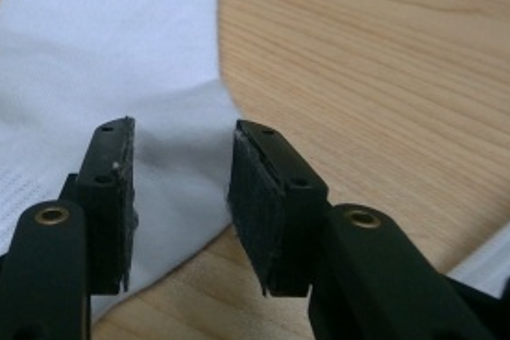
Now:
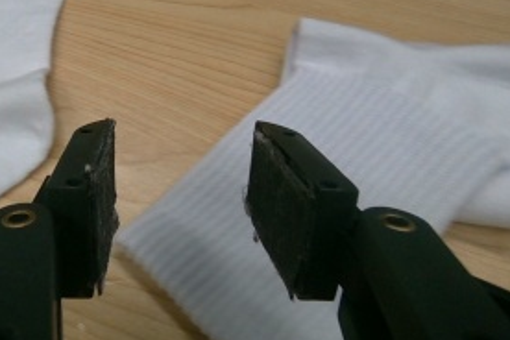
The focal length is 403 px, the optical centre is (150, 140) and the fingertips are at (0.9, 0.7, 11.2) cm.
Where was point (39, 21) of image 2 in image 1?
[195, 3]
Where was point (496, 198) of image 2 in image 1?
out of view
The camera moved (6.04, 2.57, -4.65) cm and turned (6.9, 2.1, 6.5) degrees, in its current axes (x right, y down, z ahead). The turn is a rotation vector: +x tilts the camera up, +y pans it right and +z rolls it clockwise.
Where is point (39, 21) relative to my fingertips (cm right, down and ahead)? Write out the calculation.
Same point in image 1: (195, 3)
Lens distortion: small
With the camera's turn undone = (195, 3) rotated by (-6.9, -2.1, -6.5) degrees = (166, 52)
Disparity in x = 166 - 39 = 127 px
Pixels from centre = 166 - 150 = 16 px
Depth = (focal length * move right - pixels from centre * move ahead) / disparity = (403 * 6.04 - 16 * (-4.65)) / 127 = (2434.12 - (-74.4)) / 127 = 2508.52 / 127 = 19.8 cm
Right of the camera = (x - centre x) * depth / focal length = (39 - 150) * 19.8 / 403 = -5.5 cm
Down from the camera = (y - centre y) * depth / focal length = (21 - 140) * 19.8 / 403 = -5.8 cm
Offset = (right, down, depth) - fingertips = (-5.5, -5.8, 19.8) - (0.9, 0.7, 11.2) = (-6.4, -6.5, 8.6) cm
Between the fingers? no
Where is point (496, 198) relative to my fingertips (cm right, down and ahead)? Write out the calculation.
Same point in image 1: out of view, so can't triangulate
Estimated depth: about 11.8 cm
Right of the camera = (x - centre x) * depth / focal length = (496 - 150) * 11.8 / 403 = 10.1 cm
Down from the camera = (y - centre y) * depth / focal length = (198 - 140) * 11.8 / 403 = 1.7 cm
Offset = (right, down, depth) - fingertips = (10.1, 1.7, 11.8) - (0.9, 0.7, 11.2) = (9.2, 1.0, 0.6) cm
Between the fingers? no
